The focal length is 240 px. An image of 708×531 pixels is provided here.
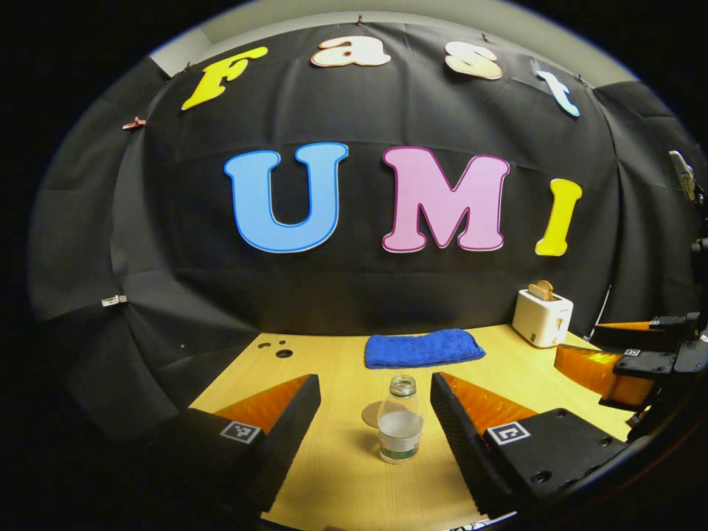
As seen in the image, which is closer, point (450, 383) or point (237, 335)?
point (450, 383)

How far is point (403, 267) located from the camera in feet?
2.04

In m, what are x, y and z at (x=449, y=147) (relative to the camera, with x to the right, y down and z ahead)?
(0.245, -0.360, 0.519)

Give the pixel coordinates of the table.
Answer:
[341,479]

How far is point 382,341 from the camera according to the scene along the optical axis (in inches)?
26.49

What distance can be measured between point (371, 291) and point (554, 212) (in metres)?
0.67

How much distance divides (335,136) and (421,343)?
0.70 m

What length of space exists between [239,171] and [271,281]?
0.36 metres

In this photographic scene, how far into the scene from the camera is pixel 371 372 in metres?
0.55

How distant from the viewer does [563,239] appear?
1.837 ft

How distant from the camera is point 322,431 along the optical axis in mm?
355

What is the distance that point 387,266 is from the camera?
2.041ft

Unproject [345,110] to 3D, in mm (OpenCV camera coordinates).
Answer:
(-36, -473, 509)

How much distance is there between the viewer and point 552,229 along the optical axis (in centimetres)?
55.9

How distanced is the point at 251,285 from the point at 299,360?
0.28 m

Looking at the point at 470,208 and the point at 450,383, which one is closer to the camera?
the point at 450,383

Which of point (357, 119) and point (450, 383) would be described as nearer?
point (450, 383)

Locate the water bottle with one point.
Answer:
(399, 420)

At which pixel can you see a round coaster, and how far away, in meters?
(370, 414), 0.401 meters

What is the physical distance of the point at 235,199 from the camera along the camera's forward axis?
21.74 inches
